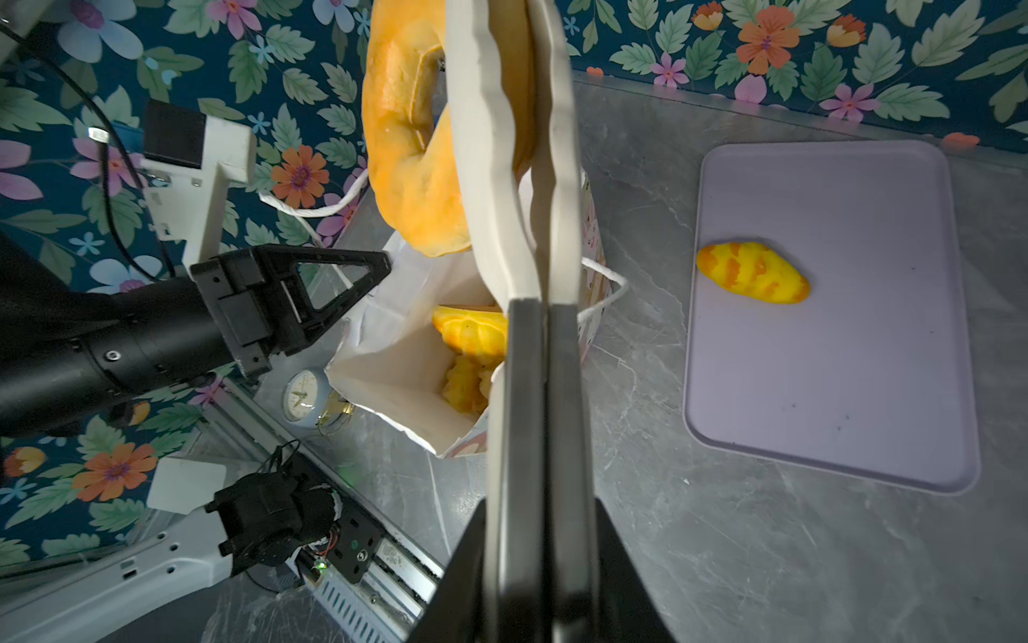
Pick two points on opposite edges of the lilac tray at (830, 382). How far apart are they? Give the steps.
Physical size ≈ 38.5 cm
Opposite edges: (826, 143), (832, 471)
Size in the image = √((832 - 826)² + (471 - 143)²) = 328 px
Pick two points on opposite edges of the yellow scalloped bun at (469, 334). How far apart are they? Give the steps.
Physical size ≈ 4.7 cm
Opposite edges: (469, 358), (470, 307)
Size in the image = √((470 - 469)² + (358 - 307)²) = 51 px
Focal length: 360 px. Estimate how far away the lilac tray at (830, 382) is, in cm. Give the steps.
Depth = focal length · physical size / size in the image = 360 · 38.5 / 328 = 42.3 cm
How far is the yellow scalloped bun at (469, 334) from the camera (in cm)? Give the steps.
Depth = focal length · physical size / size in the image = 360 · 4.7 / 51 = 33.2 cm
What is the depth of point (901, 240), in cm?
42.4
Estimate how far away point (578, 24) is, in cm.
57.5
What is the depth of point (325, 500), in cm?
49.4
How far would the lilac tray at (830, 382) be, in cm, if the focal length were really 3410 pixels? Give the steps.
Depth = focal length · physical size / size in the image = 3410 · 38.5 / 328 = 400.3 cm
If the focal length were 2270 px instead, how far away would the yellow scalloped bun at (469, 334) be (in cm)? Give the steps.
Depth = focal length · physical size / size in the image = 2270 · 4.7 / 51 = 209.2 cm
